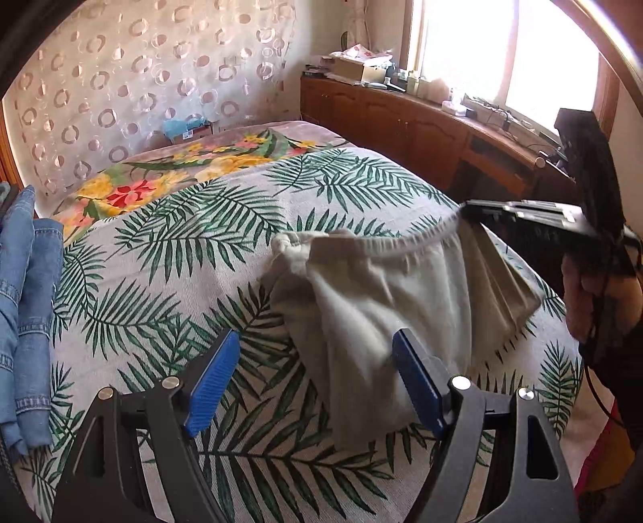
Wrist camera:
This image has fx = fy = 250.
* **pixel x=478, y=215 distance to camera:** 18.0 cm
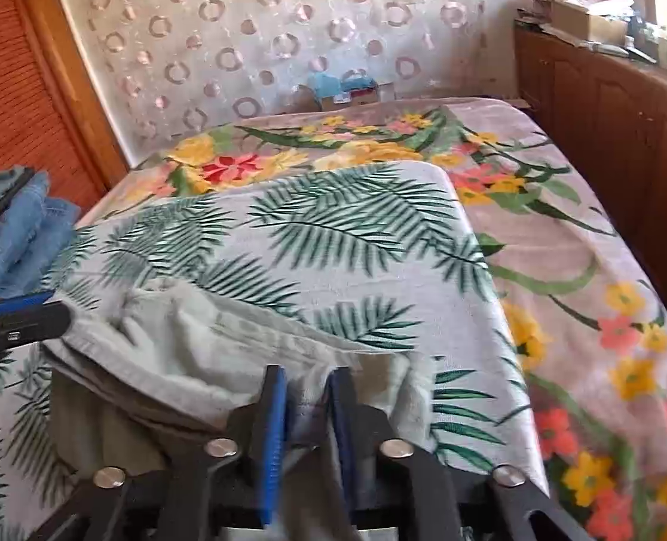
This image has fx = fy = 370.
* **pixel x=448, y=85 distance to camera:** 175.4 cm
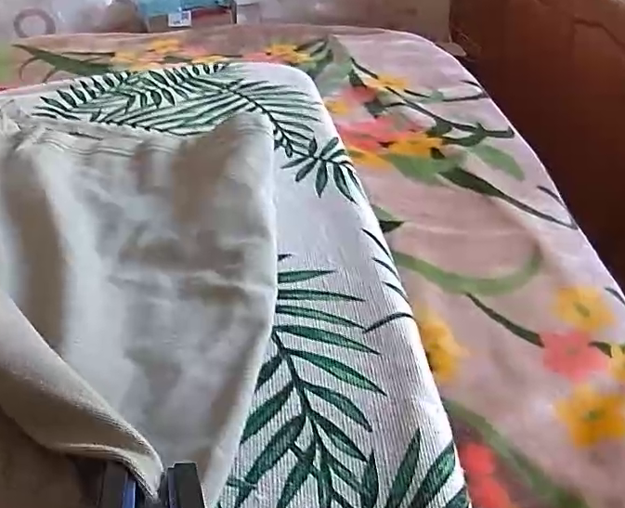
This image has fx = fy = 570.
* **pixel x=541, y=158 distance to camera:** 160.6 cm
